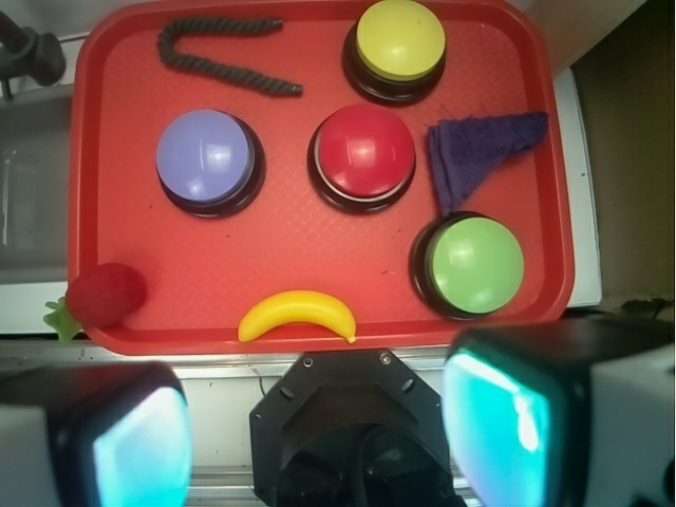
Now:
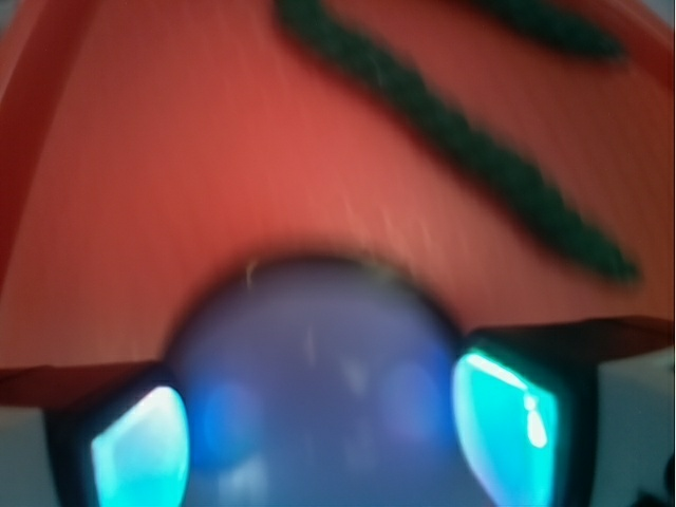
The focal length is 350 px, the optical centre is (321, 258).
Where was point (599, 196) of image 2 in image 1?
[302, 72]
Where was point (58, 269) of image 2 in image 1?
[125, 165]
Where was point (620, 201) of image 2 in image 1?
[312, 70]
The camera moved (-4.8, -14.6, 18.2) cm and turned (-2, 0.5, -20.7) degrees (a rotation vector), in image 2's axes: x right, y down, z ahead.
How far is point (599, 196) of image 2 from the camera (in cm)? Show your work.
Same point in image 1: (302, 72)
Lens distortion: too large to triangulate
Depth ≈ 10.6 cm
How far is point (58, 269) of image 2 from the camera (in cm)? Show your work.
Same point in image 1: (125, 165)
Lens distortion: too large to triangulate
Depth ≈ 10.0 cm
